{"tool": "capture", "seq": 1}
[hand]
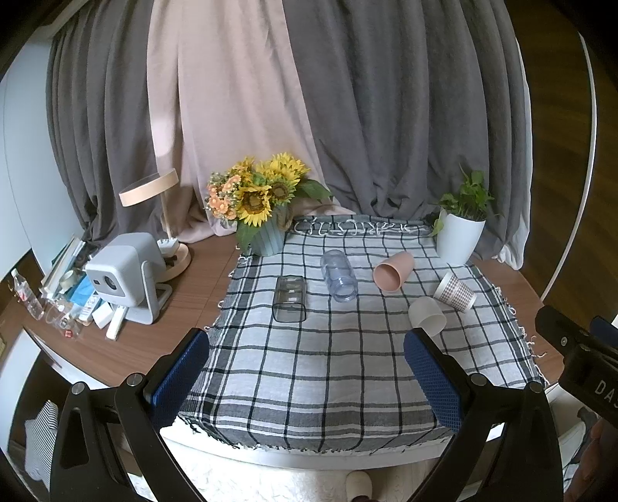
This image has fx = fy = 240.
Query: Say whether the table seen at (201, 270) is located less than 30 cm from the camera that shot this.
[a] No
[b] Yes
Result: [a] No
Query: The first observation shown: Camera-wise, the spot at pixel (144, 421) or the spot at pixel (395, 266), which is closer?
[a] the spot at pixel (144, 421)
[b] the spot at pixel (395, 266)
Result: [a] the spot at pixel (144, 421)
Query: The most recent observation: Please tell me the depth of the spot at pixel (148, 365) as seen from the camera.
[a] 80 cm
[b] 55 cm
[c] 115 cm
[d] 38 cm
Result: [d] 38 cm
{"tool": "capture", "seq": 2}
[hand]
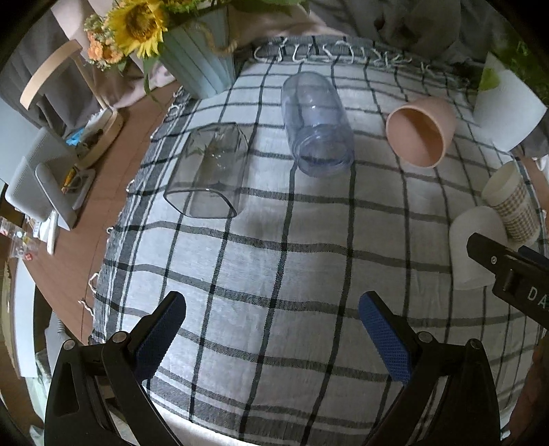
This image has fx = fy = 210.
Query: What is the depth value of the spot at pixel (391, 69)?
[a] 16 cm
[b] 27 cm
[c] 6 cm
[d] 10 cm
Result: [b] 27 cm
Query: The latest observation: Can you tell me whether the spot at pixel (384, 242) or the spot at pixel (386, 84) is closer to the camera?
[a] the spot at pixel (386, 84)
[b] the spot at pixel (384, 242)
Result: [b] the spot at pixel (384, 242)
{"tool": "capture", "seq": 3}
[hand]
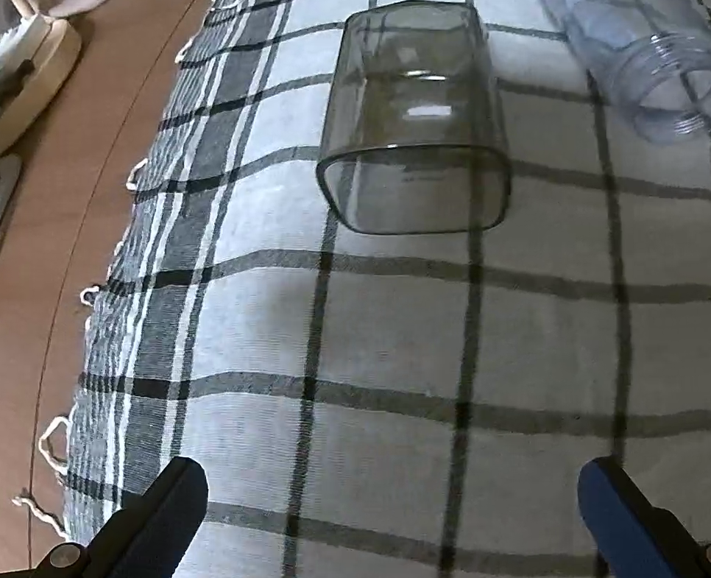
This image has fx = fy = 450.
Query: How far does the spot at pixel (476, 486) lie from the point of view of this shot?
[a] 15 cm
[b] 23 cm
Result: [a] 15 cm
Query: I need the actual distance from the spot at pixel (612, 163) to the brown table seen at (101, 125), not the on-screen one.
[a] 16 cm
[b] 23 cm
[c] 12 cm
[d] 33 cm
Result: [d] 33 cm
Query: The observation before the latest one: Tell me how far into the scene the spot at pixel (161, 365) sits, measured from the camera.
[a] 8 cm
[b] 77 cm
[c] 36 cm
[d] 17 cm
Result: [d] 17 cm
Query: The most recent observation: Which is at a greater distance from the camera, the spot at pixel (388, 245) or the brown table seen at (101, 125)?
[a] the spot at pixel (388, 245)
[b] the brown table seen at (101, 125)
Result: [b] the brown table seen at (101, 125)
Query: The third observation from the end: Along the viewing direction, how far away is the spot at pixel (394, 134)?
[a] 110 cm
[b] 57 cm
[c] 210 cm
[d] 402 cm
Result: [b] 57 cm
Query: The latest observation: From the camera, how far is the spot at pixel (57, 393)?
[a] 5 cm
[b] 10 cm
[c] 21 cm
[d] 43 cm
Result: [c] 21 cm
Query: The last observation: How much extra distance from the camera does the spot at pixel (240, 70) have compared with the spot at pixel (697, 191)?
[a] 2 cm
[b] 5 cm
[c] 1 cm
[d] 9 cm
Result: [d] 9 cm
